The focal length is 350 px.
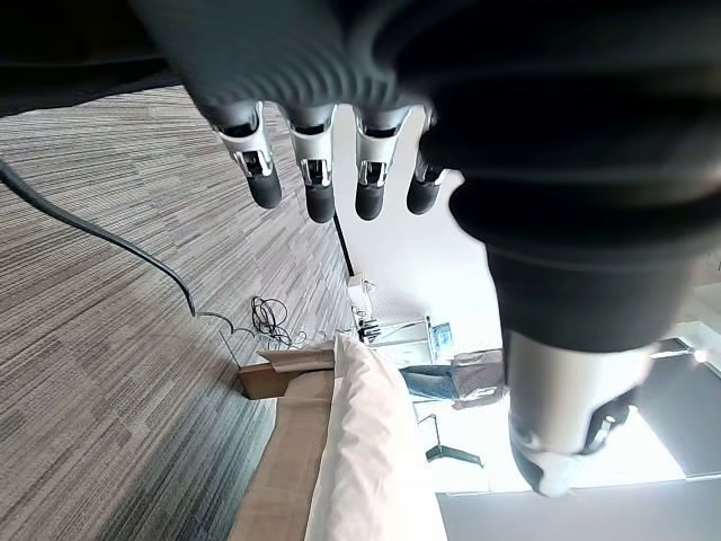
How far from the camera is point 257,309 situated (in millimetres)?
1311

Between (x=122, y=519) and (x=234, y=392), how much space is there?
0.436 metres

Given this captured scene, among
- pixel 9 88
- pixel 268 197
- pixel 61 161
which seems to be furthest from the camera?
pixel 61 161

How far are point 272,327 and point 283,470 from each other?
0.731 meters

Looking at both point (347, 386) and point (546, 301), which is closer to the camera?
point (546, 301)

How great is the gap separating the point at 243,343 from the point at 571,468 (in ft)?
3.872

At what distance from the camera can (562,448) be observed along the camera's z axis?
117 millimetres

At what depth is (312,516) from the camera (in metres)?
0.615

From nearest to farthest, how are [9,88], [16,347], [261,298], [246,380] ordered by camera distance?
[9,88] → [16,347] → [246,380] → [261,298]

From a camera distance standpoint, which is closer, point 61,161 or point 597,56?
point 597,56

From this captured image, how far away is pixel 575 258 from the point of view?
70 mm

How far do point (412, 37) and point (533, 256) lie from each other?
48 mm

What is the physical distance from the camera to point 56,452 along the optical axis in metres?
0.599

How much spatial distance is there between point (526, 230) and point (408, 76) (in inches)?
1.52

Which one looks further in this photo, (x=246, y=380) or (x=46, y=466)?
(x=246, y=380)

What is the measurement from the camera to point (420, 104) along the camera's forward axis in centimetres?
7.8

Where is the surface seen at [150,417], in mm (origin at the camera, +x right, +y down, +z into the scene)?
(-484, 283, 790)

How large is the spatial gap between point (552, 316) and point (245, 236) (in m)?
1.339

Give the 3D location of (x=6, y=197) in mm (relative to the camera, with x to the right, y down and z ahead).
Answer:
(-603, -155, 584)

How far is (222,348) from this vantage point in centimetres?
107.7

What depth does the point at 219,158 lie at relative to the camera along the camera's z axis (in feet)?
4.017

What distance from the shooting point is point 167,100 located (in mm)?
1010

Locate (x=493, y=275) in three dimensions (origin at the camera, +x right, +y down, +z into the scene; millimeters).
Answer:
(34, -4, 94)
